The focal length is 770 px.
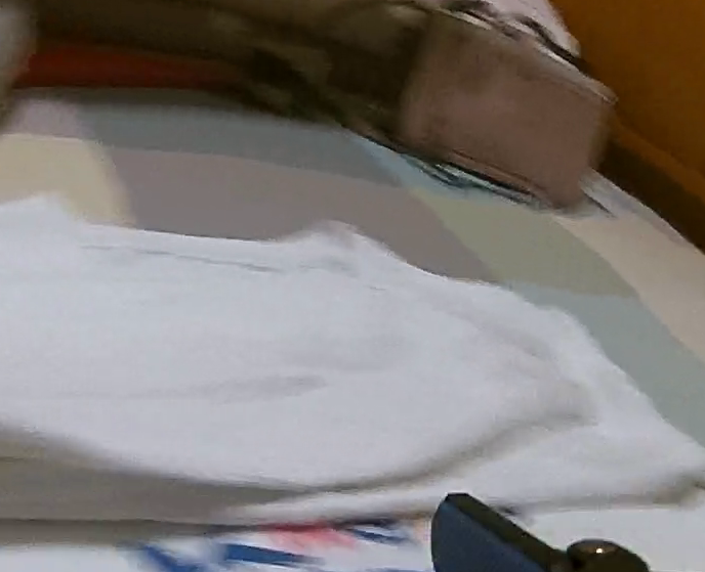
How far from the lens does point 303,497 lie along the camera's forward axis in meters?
0.229

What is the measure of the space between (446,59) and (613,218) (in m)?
0.258

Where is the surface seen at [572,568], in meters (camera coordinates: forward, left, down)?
(0.100, -0.032, 0.039)

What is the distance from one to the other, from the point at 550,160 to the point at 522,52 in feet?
0.339

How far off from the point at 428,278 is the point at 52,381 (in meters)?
0.235

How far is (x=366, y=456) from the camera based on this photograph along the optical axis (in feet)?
0.837

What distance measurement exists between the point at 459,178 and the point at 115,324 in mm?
428

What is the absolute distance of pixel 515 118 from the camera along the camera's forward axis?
0.683 metres

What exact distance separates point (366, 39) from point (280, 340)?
47.9cm

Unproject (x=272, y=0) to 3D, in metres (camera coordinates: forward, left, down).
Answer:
(0.669, 0.066, -0.263)

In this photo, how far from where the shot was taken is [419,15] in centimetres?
67.3

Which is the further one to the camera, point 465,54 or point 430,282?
point 465,54

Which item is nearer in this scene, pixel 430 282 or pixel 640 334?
pixel 430 282

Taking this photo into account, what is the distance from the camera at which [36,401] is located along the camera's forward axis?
0.701 feet

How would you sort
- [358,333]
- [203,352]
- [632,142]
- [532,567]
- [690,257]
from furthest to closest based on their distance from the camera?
1. [632,142]
2. [690,257]
3. [358,333]
4. [203,352]
5. [532,567]

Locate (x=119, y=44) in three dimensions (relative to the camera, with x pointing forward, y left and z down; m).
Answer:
(0.598, 0.188, -0.205)

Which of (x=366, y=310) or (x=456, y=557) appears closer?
(x=456, y=557)

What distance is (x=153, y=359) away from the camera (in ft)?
0.845

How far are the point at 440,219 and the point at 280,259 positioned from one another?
19.6cm

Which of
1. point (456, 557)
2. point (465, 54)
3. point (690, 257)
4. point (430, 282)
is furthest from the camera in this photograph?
point (690, 257)

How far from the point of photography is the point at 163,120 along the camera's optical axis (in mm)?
499

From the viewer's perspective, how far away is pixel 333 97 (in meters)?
0.679

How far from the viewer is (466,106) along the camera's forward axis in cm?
66.9
